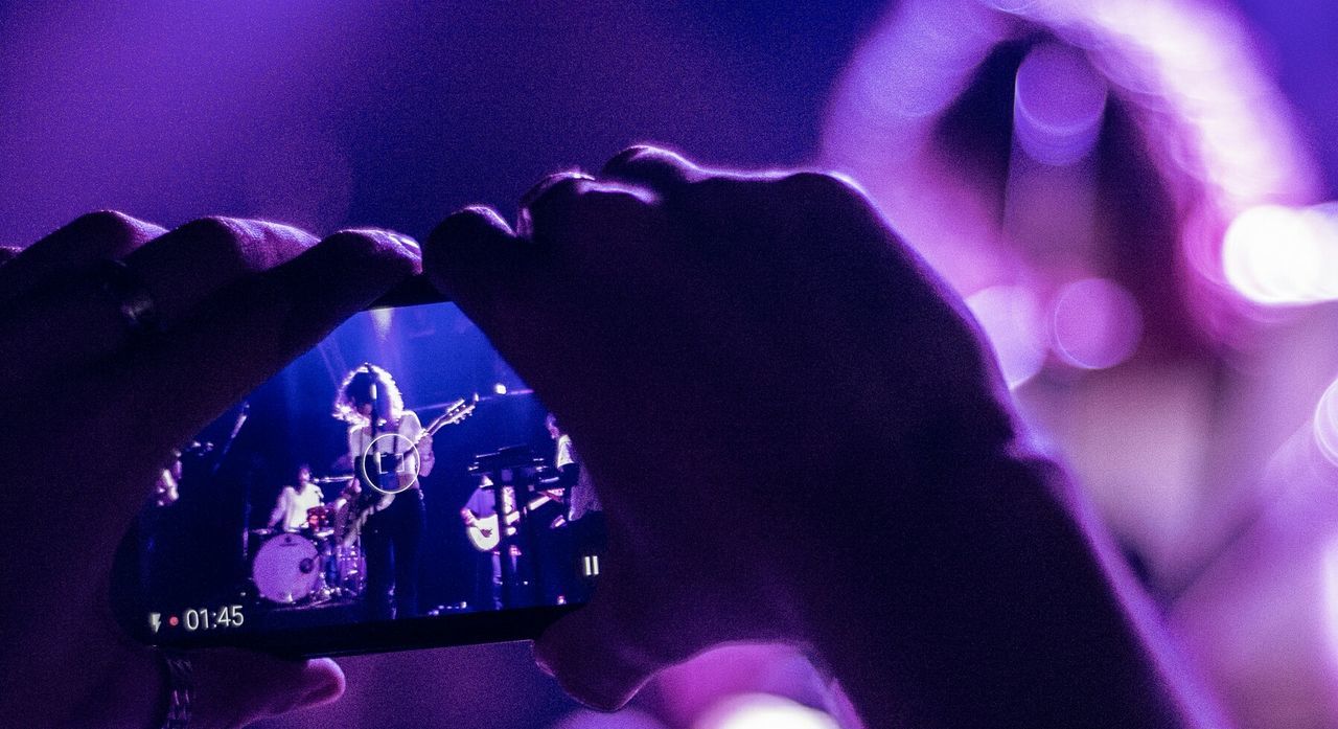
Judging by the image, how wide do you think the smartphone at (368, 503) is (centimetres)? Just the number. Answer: 6.9
